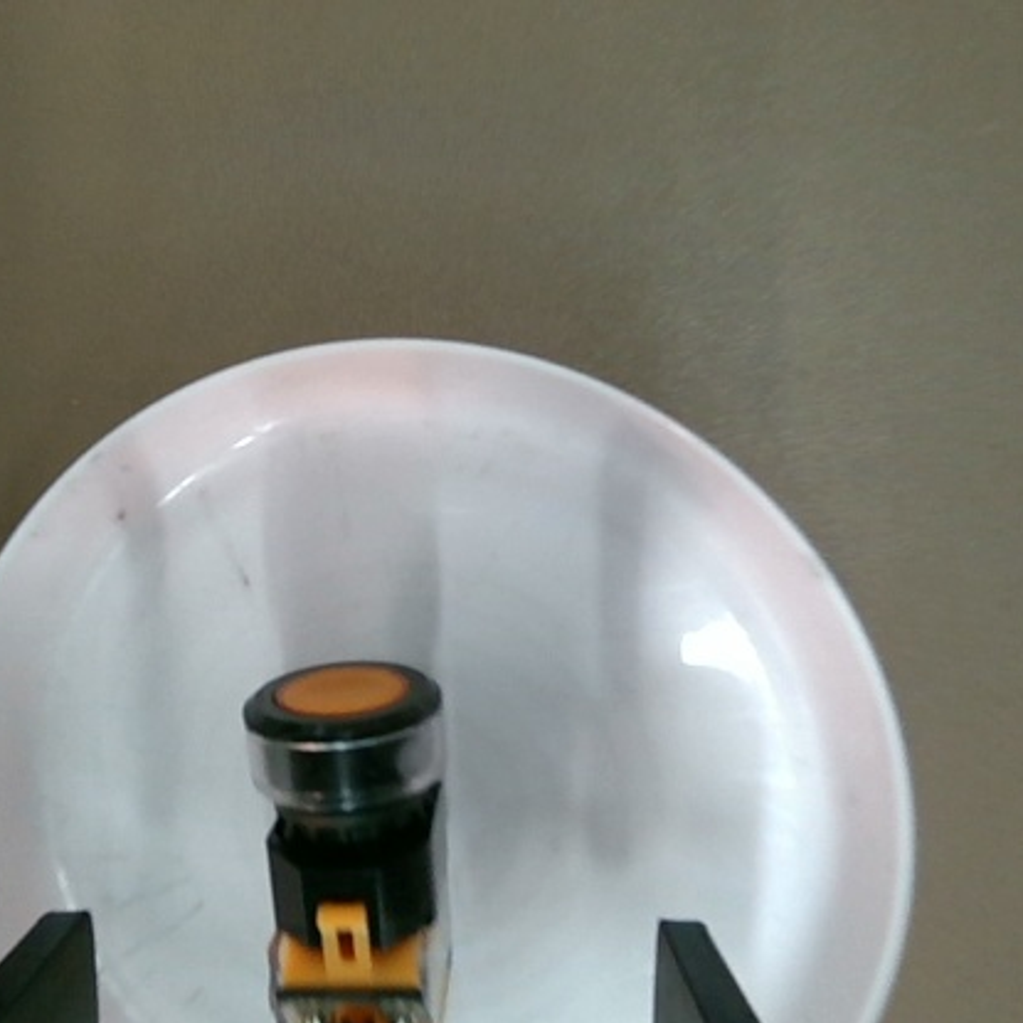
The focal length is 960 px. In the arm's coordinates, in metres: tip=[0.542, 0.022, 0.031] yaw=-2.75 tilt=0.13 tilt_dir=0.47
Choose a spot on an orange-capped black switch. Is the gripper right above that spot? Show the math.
Orange-capped black switch: at (348, 851)
Where the gripper would land: (384, 942)
Offset right in the picture ~ -0.006 m
Offset up in the picture ~ 0.017 m
Picture right, in the arm's axes = (cos(yaw), sin(yaw)) = (cos(-2.75), sin(-2.75)) = (-0.924, -0.382)
Picture up, in the arm's axes = (-sin(yaw), cos(yaw)) = (0.382, -0.924)
Move = offset right * picture right + offset up * picture up = -0.006 * (-0.924, -0.382) + 0.017 * (0.382, -0.924) = (0.012, -0.013) m
Goal = tip + move = (0.542, 0.022) + (0.012, -0.013) = (0.554, 0.009) m
Length of the move = sqrt(0.012**2 + (-0.013)**2) = 0.018 m
Lined up (within 0.02 m)? 0.018 < 0.02, so yes
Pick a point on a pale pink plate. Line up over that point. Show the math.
Pale pink plate: at (740, 738)
Where the gripper would land: (384, 942)
Offset right in the picture ~ 0.064 m
Offset up in the picture ~ 0.029 m
Picture right, in the arm's axes = (cos(yaw), sin(yaw)) = (cos(-2.75), sin(-2.75)) = (-0.924, -0.382)
Picture up, in the arm's axes = (-sin(yaw), cos(yaw)) = (0.382, -0.924)
Move = offset right * picture right + offset up * picture up = 0.064 * (-0.924, -0.382) + 0.029 * (0.382, -0.924) = (-0.048, -0.051) m
Goal = tip + move = (0.542, 0.022) + (-0.048, -0.051) = (0.494, -0.029) m
Length of the move = sqrt((-0.048)**2 + (-0.051)**2) = 0.070 m
Lined up before moving (within 0.02 m)? 0.070 >= 0.02, so no
